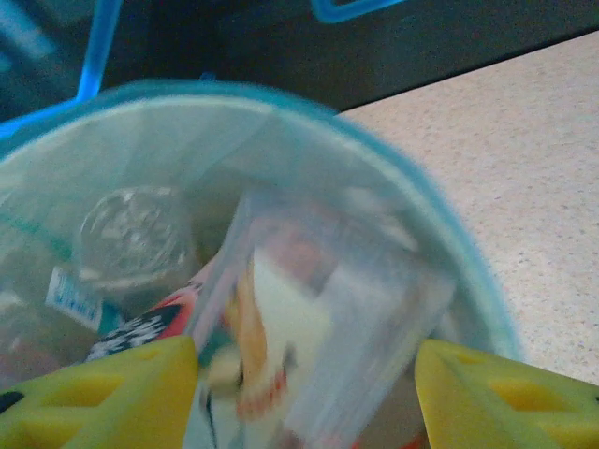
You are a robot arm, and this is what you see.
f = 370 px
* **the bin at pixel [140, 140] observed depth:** 184 mm
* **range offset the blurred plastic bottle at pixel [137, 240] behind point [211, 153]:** 39 mm
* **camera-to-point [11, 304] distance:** 178 mm
